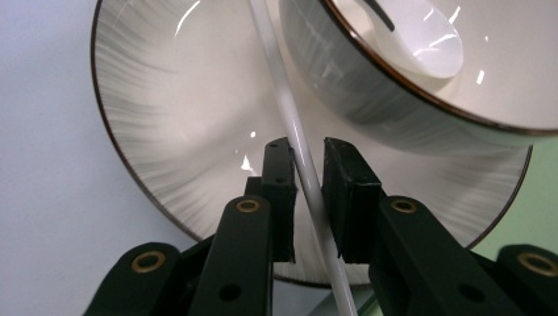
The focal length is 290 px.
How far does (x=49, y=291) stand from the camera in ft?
0.341

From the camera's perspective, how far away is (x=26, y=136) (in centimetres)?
11.6

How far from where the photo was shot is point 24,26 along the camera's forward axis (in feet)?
0.419

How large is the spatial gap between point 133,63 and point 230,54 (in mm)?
42

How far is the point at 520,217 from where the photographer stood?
0.140 m

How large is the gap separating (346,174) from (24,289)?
0.398ft

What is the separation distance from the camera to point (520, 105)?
104 millimetres

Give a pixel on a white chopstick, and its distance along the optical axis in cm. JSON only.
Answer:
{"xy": [290, 124], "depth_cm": 9.1}

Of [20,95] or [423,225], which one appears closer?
[423,225]

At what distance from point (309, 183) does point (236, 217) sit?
0.106 ft

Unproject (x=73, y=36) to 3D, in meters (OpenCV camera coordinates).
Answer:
(-0.095, -0.056, 0.130)

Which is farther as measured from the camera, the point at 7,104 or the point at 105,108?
the point at 7,104

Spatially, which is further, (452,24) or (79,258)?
(452,24)

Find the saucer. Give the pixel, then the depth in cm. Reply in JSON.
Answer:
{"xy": [163, 132], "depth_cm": 11.1}

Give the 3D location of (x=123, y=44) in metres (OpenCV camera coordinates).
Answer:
(-0.059, -0.043, 0.107)

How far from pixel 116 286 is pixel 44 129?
0.102 metres

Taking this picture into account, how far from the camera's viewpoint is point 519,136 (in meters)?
0.066

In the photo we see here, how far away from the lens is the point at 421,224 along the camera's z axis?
64 millimetres

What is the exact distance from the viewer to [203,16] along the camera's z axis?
0.129 meters
